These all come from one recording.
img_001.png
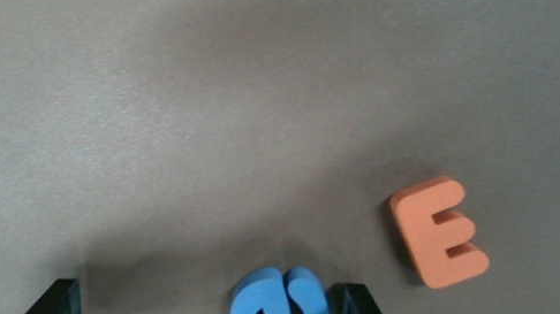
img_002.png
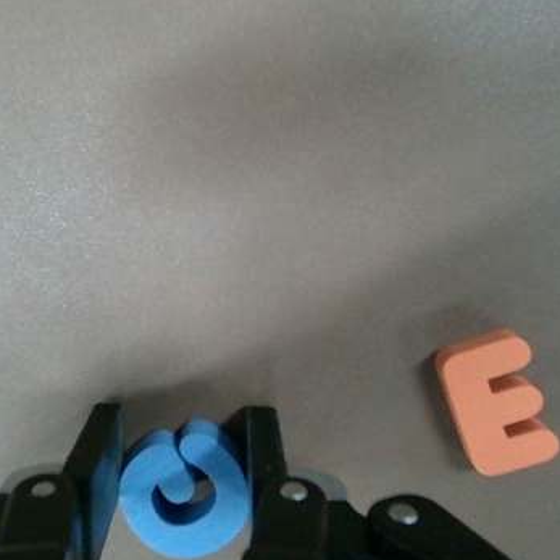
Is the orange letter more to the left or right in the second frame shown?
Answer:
right
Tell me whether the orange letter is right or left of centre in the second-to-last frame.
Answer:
right
